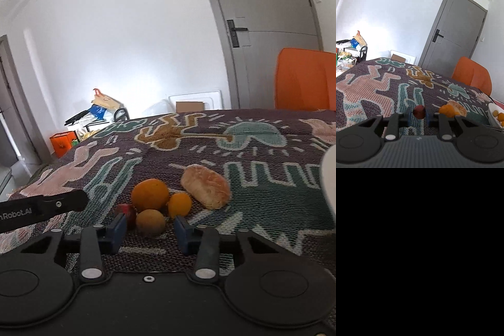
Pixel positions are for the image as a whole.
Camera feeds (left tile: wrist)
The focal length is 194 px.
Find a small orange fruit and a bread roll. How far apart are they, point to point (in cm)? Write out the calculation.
Small orange fruit: at (179, 205), depth ≈ 18.0 cm
Bread roll: at (206, 191), depth ≈ 19.2 cm
Gap across the image ≈ 3.2 cm
Depth gap = 19.2 − 18.0 = 1.2 cm
Total distance = √(gap across the image² + depth gap²) = √(3.2² + 1.2²) = 3.4 cm
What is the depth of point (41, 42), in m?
1.718
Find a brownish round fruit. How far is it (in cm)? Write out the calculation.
Pixel: (151, 222)
Edges: (149, 236), (152, 209)
Apparent span = √((152 − 149)² + (236 − 209)²) = 27 px
Physical span ≈ 2.4 cm
Depth = focal length × physical span / apparent span = 194 × 2.4 / 27 = 17.2 cm
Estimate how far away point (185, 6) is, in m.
1.095
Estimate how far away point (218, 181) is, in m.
0.190
